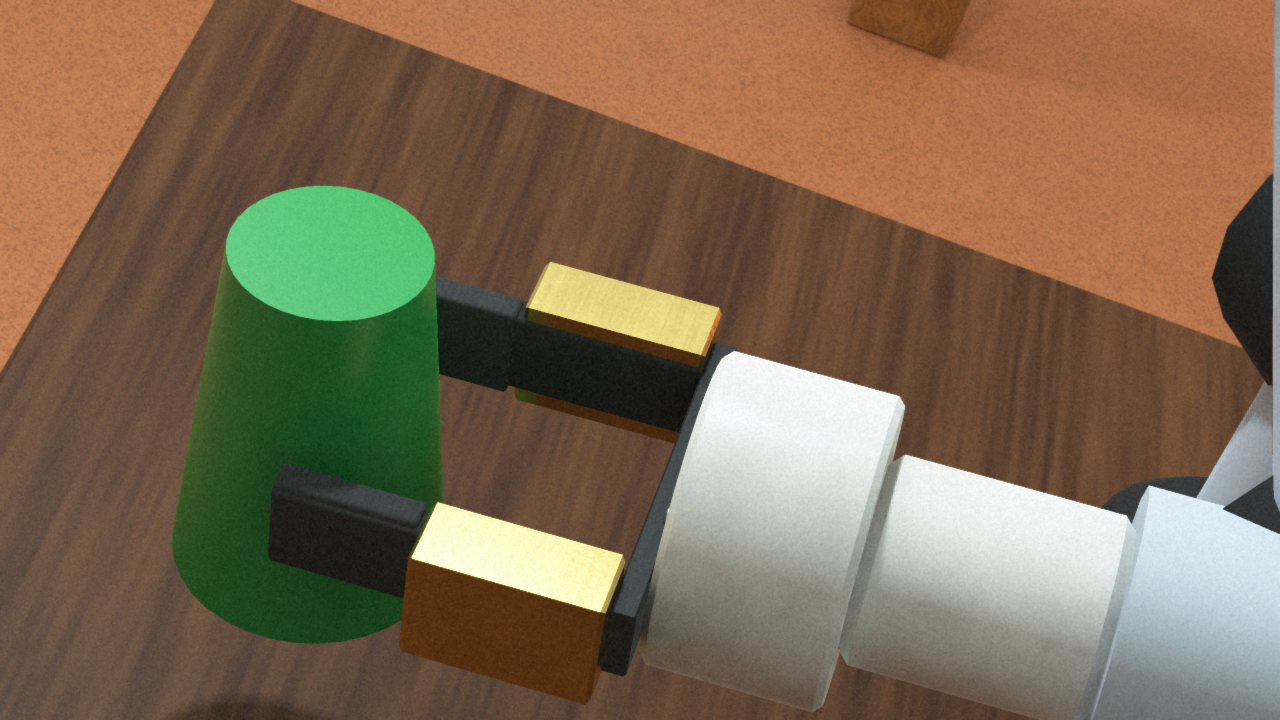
> Compare the cup at [309, 400] with the spot at pixel [1204, 252]: which one is closer to the camera? Reply in plain English.
It looks like the cup at [309, 400] is nearer.
> Say whether the spot at pixel [242, 617] is located less than 0.3m from the camera that shot this.
no
> Is the spot at pixel [131, 96] more than 4.6m from where the picture was taken?
no
> Does the camera see the spot at pixel [1070, 204] at a greater distance than the spot at pixel [285, 389]?
yes
> What's the range from the camera to the spot at pixel [0, 14]? Reply in plain English.
Close to 1.99m.
> Determine whether the spot at pixel [545, 498] is located at a distance greater than 2m from the camera.
no
> Estimate the true distance between the spot at pixel [1204, 252] and the spot at pixel [285, 389]. Reply in plain English.
About 1.66m.
> What distance separates the cup at [309, 400] from the spot at pixel [131, 96]? Reply in plain English.
That's roughly 1.35m.
